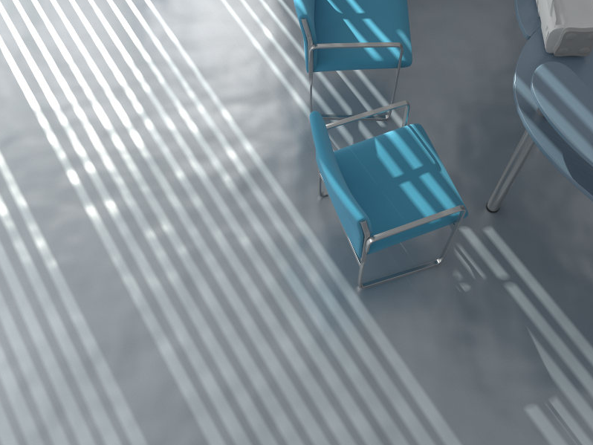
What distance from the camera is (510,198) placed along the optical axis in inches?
122

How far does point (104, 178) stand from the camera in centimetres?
319

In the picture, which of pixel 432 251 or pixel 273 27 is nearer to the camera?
pixel 432 251

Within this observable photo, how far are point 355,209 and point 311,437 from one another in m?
0.98

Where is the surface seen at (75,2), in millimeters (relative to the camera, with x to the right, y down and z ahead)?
(-1230, -1224, 3686)

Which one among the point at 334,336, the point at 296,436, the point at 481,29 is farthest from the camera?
the point at 481,29

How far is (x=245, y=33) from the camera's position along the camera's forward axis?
11.7 ft

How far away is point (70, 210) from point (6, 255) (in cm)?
35

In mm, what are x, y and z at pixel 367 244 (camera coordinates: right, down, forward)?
(264, 80, 2448)

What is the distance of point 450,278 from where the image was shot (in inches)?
115

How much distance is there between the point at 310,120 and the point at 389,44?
61 cm

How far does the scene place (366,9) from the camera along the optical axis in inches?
122

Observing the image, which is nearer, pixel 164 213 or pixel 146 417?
pixel 146 417

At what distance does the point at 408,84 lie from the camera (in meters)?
3.40

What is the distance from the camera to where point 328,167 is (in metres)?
2.39

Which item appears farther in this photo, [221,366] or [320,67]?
[320,67]

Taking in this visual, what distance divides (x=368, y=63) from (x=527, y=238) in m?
1.08

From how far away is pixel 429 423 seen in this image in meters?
2.66

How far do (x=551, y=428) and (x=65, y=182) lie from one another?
2.43 m

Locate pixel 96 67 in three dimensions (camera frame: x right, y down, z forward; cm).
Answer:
(-105, -81, 348)

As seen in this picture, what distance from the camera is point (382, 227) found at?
260cm

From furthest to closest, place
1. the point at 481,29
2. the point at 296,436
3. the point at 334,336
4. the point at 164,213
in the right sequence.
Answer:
the point at 481,29, the point at 164,213, the point at 334,336, the point at 296,436

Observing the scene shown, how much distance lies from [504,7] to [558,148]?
159 cm
